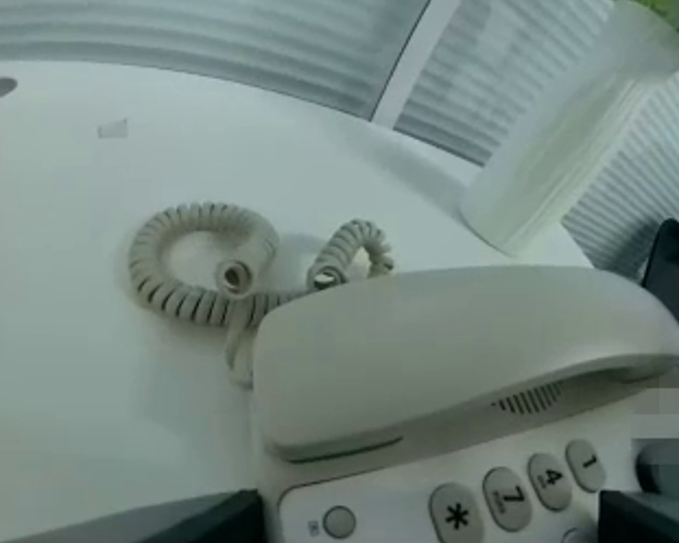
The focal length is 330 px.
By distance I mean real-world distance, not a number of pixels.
The estimated distance from point column 509, row 44 to point column 191, row 350 is 481 millimeters.
Depth-wise, of point column 304, row 51 and point column 553, row 103, the nearer is point column 553, row 103.
Point column 326, row 88 has a depth from the camera of 403 millimeters.
